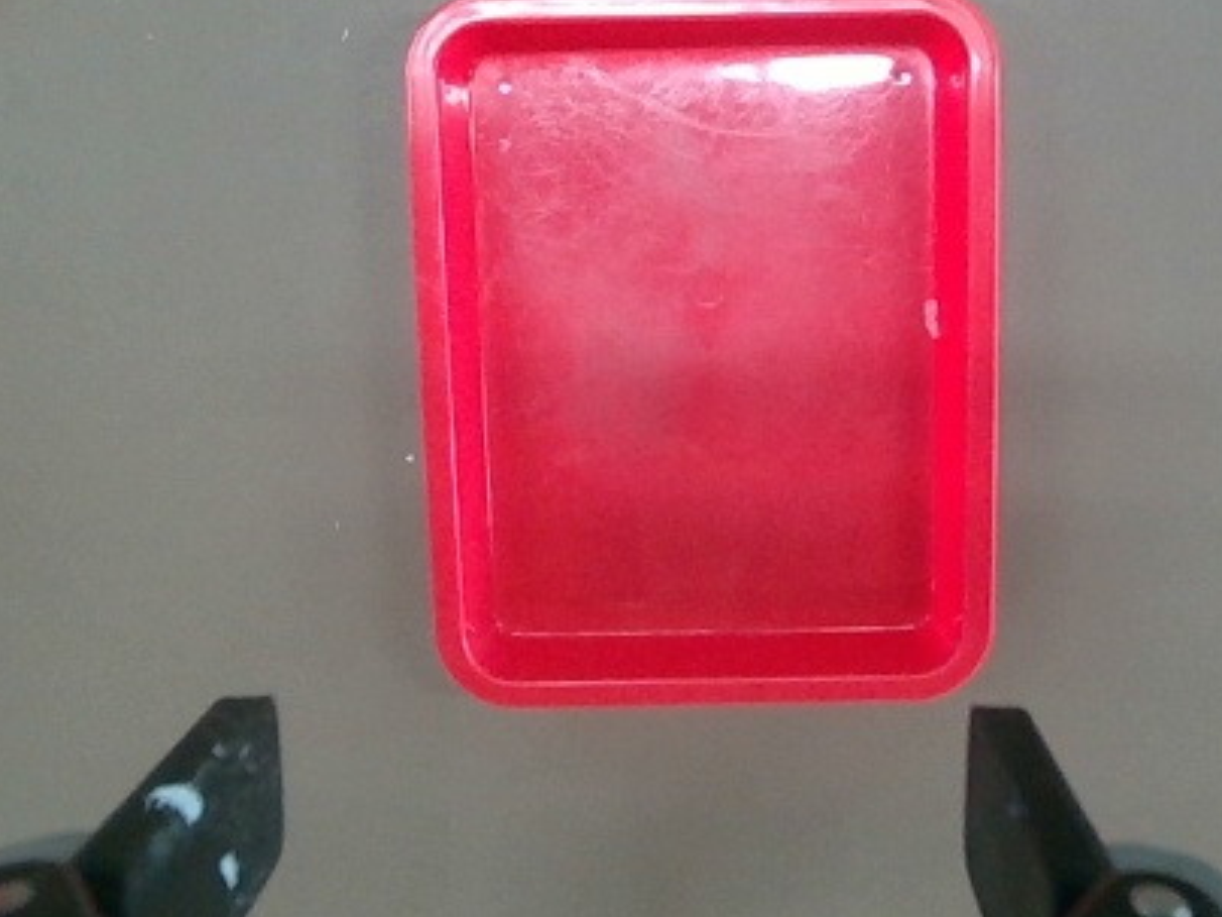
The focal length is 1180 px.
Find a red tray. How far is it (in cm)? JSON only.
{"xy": [709, 207], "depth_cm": 55.8}
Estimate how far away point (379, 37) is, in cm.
55.1
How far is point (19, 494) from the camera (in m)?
0.58
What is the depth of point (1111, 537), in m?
0.58
